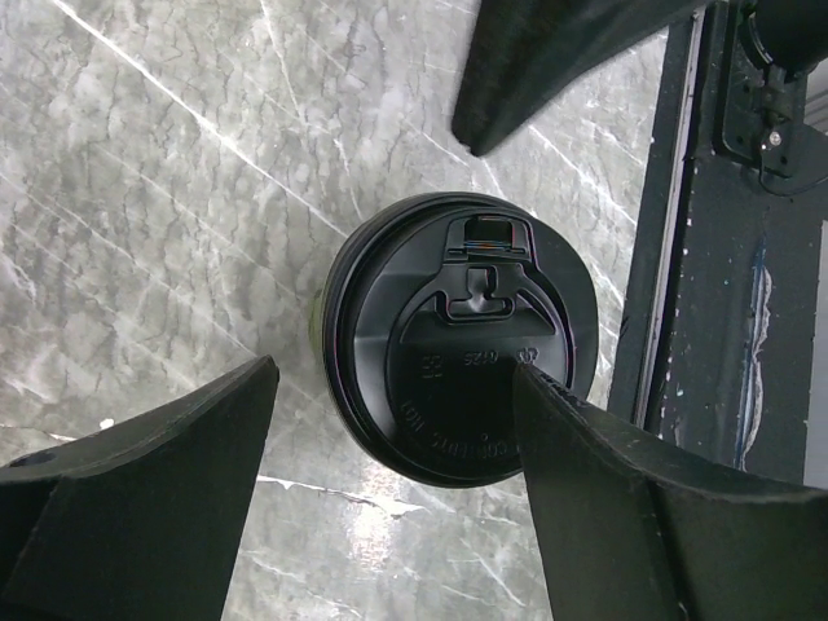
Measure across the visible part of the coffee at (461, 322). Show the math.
Actual size ≈ 8.3 cm
Edges: (357, 441), (546, 227)
Size in pixels = √((546 − 357)² + (441 − 227)²) = 286 px
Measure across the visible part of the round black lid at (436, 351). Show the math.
Actual size ≈ 8.4 cm
Edges: (356, 442), (548, 226)
Size in pixels = √((548 − 356)² + (442 − 226)²) = 289 px
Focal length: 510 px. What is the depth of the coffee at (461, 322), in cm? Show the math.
Depth = focal length × actual size / size in pixels = 510 × 8.3 / 286 = 14.8 cm
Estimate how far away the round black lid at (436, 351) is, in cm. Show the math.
Depth = focal length × actual size / size in pixels = 510 × 8.4 / 289 = 14.8 cm
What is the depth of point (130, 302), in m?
0.234
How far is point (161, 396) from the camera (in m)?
0.233
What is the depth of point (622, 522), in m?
0.073
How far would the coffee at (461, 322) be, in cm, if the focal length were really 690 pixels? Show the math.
Depth = focal length × actual size / size in pixels = 690 × 8.3 / 286 = 20.0 cm
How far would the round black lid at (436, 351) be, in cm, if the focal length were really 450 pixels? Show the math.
Depth = focal length × actual size / size in pixels = 450 × 8.4 / 289 = 13.1 cm
